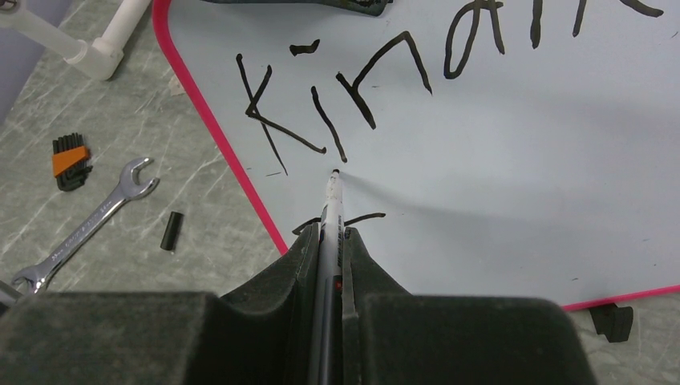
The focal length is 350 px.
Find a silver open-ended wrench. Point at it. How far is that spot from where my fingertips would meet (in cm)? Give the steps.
Where the fingertips would meet: pixel (332, 235), depth ≈ 14.9 cm
Silver open-ended wrench: pixel (131, 190), depth ≈ 40.0 cm
Ahead = object depth - fingertip depth = 40.0 - 14.9 = 25.1 cm
Right of the fingertips ≈ -24.3 cm
Down from the fingertips ≈ -1.9 cm
Straight-line distance = √(ahead² + right² + down²) = √(25.1² + (-24.3)² + (-1.9)²) = 35.0 cm
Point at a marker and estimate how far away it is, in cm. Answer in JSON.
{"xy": [331, 230], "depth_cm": 13.9}
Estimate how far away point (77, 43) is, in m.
0.41
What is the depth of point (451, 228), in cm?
21.4
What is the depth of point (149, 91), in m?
0.44
